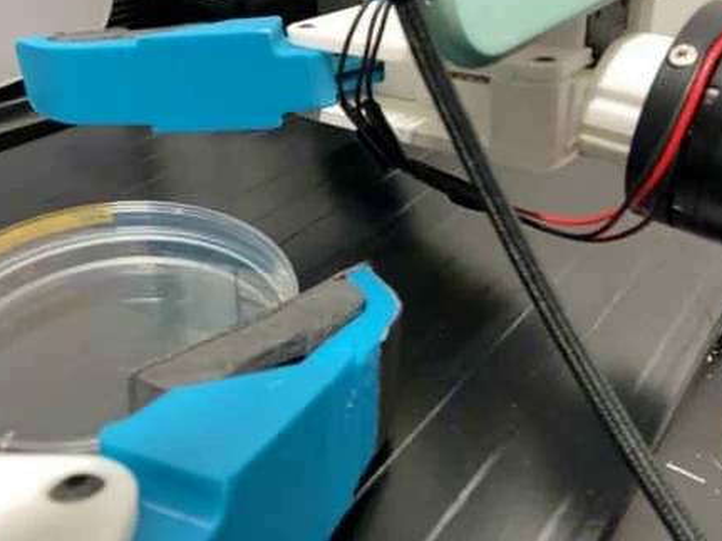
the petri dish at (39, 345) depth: 18.4 cm
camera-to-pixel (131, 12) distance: 37.1 cm
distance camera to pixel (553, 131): 18.3 cm
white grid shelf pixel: no white grid shelf in view
